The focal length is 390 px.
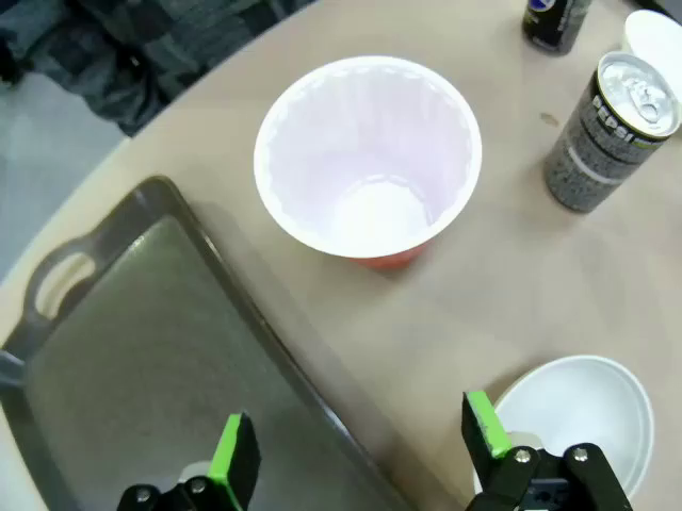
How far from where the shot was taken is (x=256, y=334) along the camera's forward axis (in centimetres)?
24.6

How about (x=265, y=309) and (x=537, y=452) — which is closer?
(x=537, y=452)

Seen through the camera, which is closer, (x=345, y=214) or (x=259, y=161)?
(x=259, y=161)

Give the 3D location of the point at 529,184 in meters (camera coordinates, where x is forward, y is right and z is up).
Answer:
(0.242, 0.130, 0.053)

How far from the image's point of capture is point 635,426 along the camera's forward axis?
0.167m

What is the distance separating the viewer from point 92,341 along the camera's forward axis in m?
0.266

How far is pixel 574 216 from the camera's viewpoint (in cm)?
23.3

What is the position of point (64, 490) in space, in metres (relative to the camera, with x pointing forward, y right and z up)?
(0.239, -0.250, -0.207)

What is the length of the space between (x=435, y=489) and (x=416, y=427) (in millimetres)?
45

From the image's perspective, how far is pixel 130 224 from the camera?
0.273 meters

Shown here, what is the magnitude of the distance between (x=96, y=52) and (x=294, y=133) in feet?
1.007

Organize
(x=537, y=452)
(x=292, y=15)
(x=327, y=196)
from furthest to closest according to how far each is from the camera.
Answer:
(x=292, y=15)
(x=327, y=196)
(x=537, y=452)

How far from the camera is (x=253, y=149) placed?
28.1 centimetres

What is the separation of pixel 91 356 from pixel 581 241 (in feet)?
1.249

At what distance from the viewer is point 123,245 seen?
0.909ft

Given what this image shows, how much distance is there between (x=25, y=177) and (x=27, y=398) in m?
1.769

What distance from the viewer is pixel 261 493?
22.1 cm

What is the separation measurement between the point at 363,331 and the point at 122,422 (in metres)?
0.200

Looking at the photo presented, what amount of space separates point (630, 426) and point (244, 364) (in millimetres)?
252

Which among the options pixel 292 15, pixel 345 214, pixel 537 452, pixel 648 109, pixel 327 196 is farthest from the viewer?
pixel 292 15

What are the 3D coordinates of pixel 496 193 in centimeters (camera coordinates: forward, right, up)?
(24.5, 10.5, 4.6)

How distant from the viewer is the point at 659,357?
200 mm
